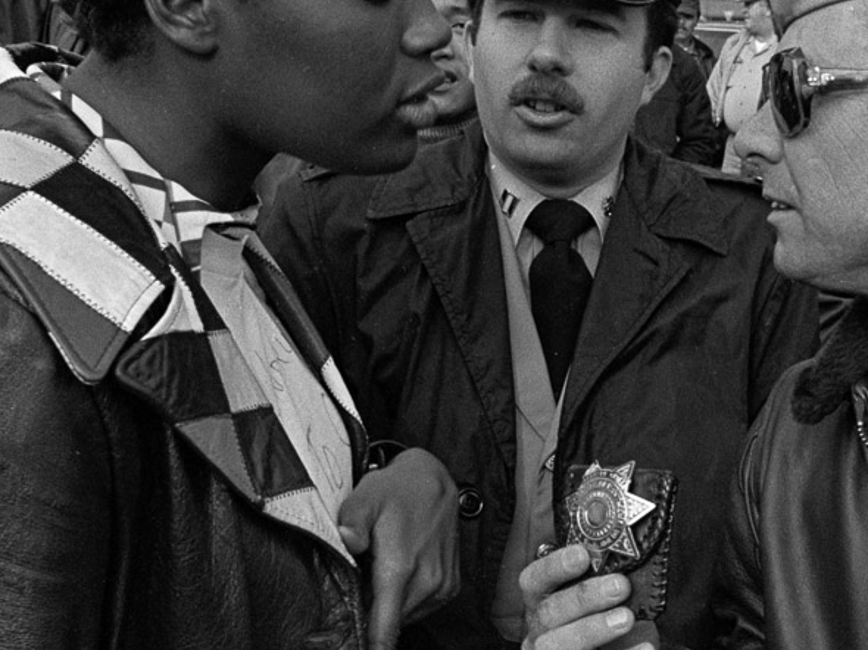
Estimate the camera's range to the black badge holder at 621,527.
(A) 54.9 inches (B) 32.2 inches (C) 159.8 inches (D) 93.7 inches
(B) 32.2 inches
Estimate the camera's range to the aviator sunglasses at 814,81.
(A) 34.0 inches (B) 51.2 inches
(A) 34.0 inches
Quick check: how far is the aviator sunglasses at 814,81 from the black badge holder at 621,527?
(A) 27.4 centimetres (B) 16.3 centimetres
(A) 27.4 centimetres
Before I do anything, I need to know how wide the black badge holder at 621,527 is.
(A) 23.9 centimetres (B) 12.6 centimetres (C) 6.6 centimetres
(C) 6.6 centimetres
